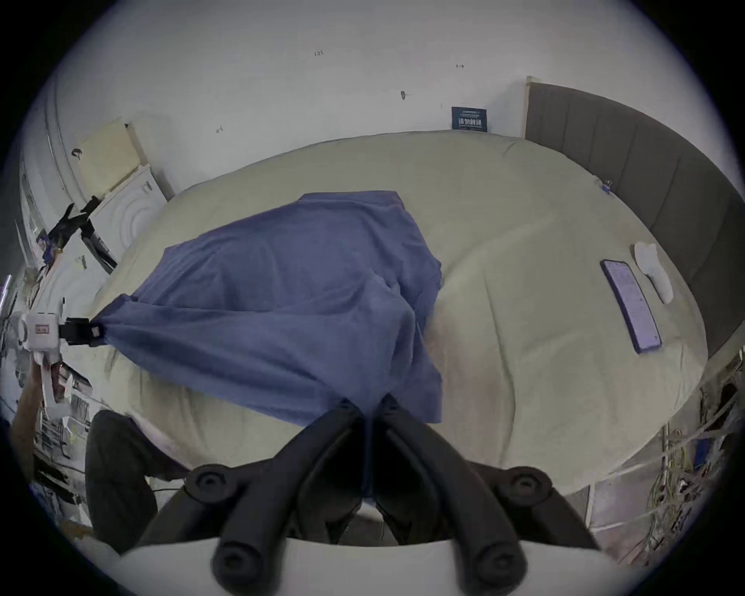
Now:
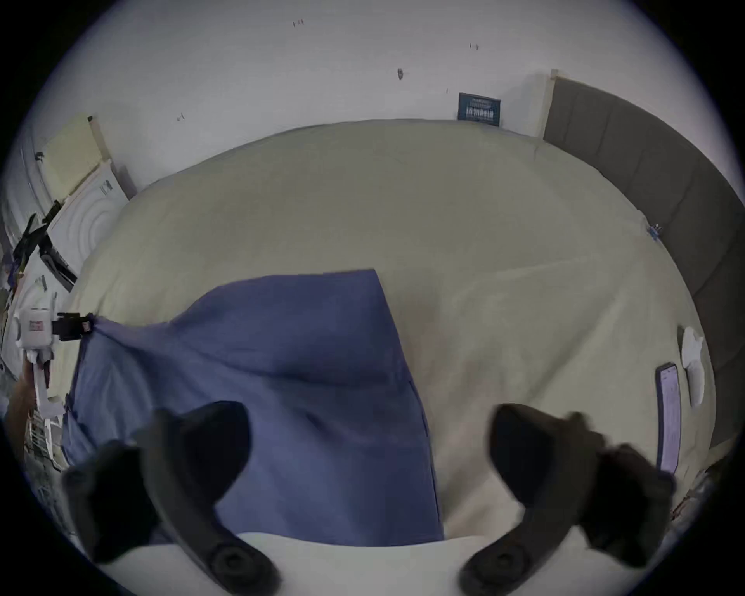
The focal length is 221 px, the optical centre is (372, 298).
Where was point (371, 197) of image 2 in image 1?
[386, 178]
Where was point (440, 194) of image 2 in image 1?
[428, 174]
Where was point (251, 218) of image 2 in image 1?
[311, 191]
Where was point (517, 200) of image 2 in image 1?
[479, 174]
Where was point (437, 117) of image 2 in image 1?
[435, 128]
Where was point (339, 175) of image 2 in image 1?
[365, 168]
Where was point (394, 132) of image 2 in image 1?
[399, 142]
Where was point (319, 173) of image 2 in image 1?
[351, 168]
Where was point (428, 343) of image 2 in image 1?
[419, 226]
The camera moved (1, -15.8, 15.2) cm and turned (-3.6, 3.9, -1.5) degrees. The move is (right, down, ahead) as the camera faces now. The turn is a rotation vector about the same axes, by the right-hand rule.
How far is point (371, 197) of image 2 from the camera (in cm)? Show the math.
In image 1: (386, 178)
Lens distortion: too large to triangulate
Estimated depth ~ 26.8 cm
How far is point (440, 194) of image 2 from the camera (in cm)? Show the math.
In image 1: (428, 174)
Lens distortion: too large to triangulate
Estimated depth ~ 26.4 cm
